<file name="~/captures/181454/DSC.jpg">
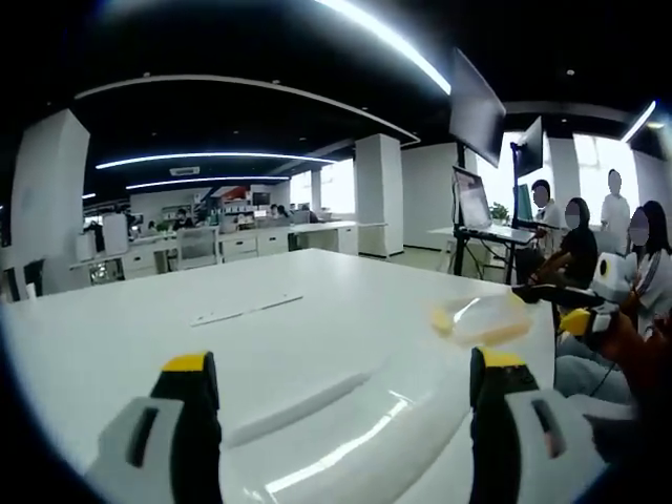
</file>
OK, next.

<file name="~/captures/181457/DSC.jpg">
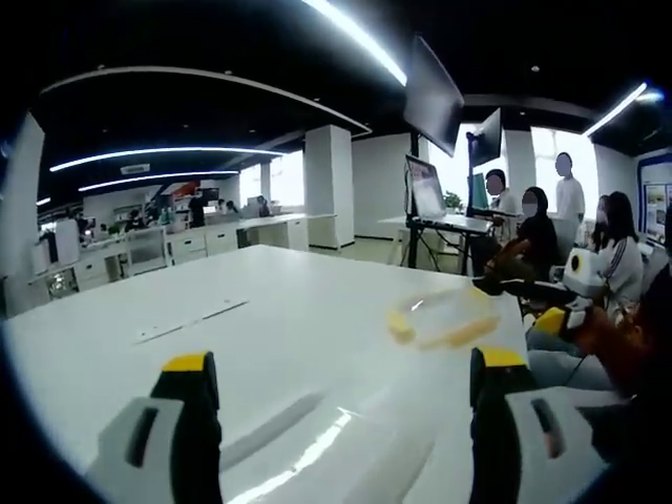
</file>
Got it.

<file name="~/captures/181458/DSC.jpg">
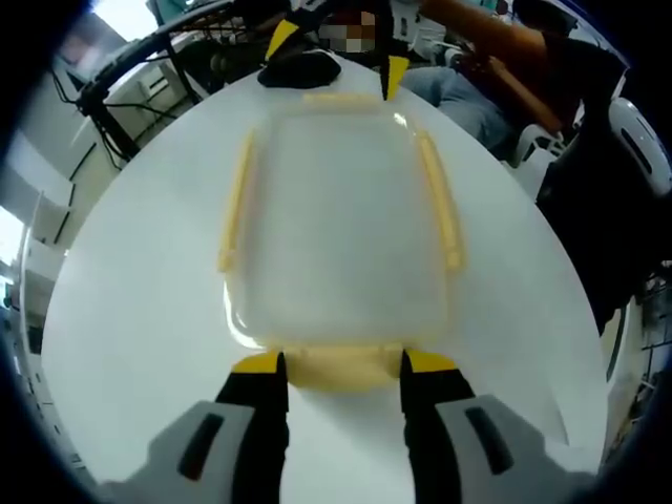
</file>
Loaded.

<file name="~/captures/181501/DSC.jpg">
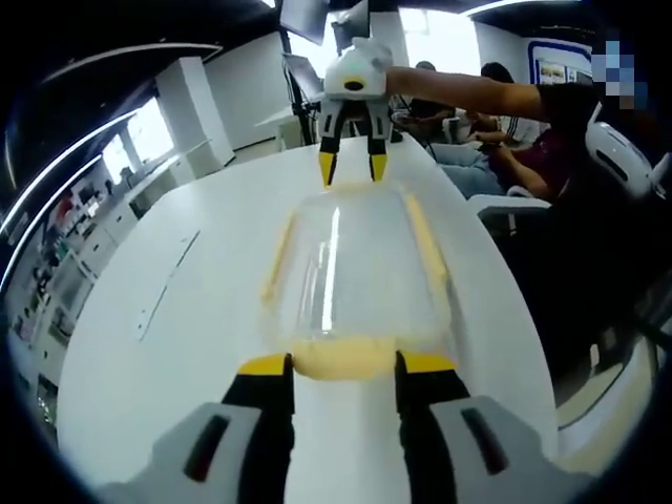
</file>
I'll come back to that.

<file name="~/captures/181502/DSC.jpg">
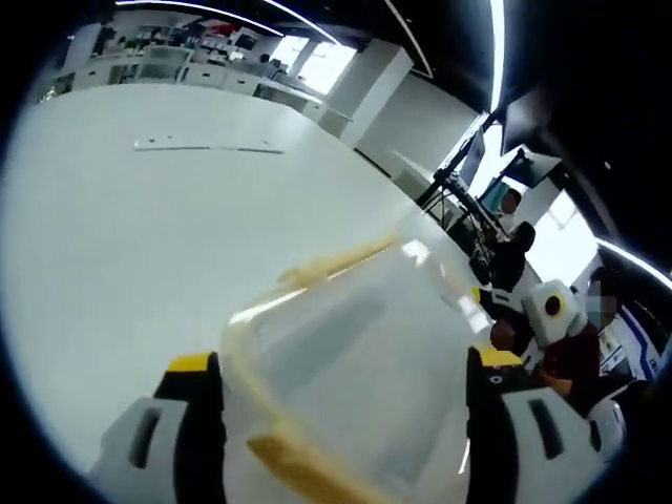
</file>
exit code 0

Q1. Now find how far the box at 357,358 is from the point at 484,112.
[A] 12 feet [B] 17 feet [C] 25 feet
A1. B

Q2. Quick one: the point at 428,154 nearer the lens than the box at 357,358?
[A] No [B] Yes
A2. A

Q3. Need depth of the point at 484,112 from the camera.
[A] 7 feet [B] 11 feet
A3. B

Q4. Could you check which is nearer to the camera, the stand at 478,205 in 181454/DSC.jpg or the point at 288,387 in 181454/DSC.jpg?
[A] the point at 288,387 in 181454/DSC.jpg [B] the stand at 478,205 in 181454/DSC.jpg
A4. A

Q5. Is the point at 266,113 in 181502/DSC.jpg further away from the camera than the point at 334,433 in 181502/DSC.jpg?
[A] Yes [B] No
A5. A

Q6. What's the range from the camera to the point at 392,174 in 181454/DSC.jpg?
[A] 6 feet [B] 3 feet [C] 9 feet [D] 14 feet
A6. D

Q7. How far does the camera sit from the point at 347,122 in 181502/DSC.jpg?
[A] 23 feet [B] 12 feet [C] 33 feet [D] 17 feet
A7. B

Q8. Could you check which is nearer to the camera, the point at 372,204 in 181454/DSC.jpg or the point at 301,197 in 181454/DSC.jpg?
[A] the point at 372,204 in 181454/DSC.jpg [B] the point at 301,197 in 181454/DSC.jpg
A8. A

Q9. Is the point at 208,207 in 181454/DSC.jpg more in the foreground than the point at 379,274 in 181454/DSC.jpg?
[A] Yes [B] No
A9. B

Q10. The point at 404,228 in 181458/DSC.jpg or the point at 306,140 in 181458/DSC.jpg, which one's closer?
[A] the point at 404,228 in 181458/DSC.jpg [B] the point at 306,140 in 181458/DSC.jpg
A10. A

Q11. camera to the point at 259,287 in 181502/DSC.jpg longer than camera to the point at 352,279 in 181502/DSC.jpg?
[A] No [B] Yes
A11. A

